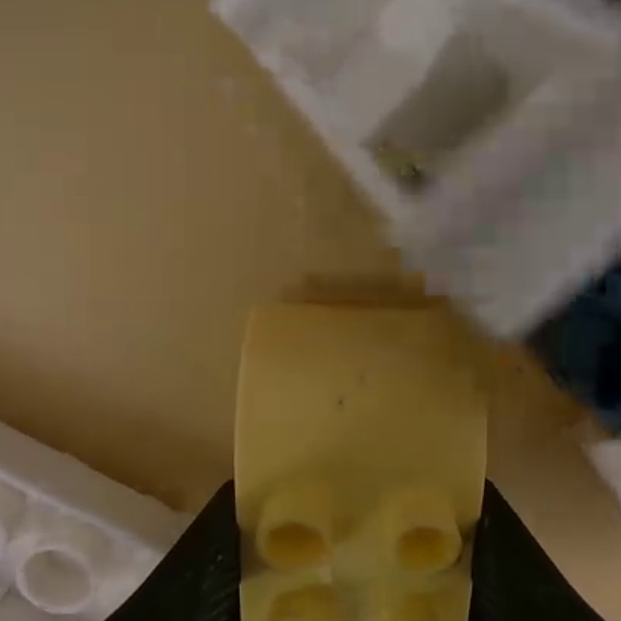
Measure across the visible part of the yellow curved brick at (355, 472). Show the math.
Real span ≈ 3.2 cm
Endpoints: (234, 472), (486, 472)
Span in pixels = 486 − 234 = 252 px
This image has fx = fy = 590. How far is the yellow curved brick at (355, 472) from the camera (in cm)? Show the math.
Depth = focal length × real span ÷ span in pixels = 590 × 3.2 ÷ 252 = 7.5 cm
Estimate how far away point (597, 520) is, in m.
0.10
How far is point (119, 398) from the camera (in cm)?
9.8
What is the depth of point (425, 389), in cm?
7.5
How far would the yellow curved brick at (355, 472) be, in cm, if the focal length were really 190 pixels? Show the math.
Depth = focal length × real span ÷ span in pixels = 190 × 3.2 ÷ 252 = 2.4 cm
